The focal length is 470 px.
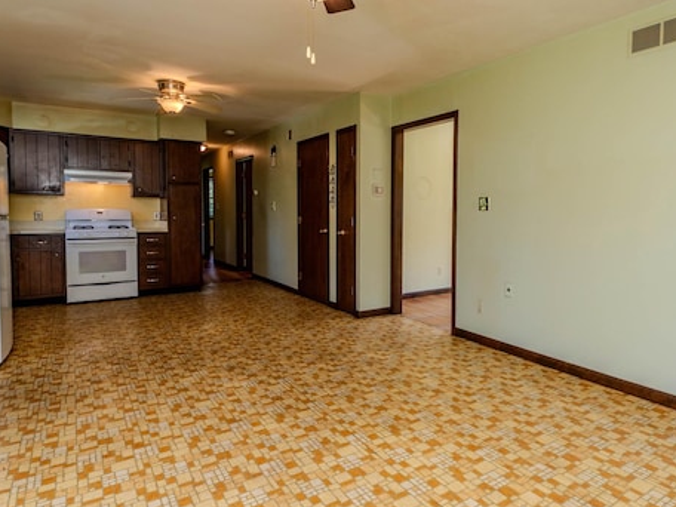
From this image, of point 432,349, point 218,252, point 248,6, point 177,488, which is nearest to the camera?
point 177,488

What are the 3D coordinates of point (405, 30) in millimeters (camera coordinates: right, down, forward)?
(513, -1668, 3526)

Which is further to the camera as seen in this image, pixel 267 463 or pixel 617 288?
pixel 617 288

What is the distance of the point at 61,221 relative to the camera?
6.79 meters

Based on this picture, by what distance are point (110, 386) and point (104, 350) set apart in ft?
3.28

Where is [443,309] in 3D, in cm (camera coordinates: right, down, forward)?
(141, 74, 608)

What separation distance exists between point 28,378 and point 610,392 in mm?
4246

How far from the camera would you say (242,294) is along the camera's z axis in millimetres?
7144

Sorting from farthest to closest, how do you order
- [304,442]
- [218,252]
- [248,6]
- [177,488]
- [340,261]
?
[218,252] > [340,261] > [248,6] > [304,442] > [177,488]

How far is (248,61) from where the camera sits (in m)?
4.40

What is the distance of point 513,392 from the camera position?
3.20 metres

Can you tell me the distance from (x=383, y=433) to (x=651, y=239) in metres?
2.20

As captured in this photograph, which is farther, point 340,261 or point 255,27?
point 340,261

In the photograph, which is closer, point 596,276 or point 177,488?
point 177,488

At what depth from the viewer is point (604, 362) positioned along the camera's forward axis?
3.33m

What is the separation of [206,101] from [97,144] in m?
1.97

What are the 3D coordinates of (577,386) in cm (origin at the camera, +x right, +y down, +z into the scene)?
(176, 98, 331)

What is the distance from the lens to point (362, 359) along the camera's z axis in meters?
3.98

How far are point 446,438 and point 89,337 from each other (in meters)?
3.78

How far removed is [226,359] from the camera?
157 inches

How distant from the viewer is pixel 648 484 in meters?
2.06

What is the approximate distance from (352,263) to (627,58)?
3464 mm

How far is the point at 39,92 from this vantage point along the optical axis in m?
5.76
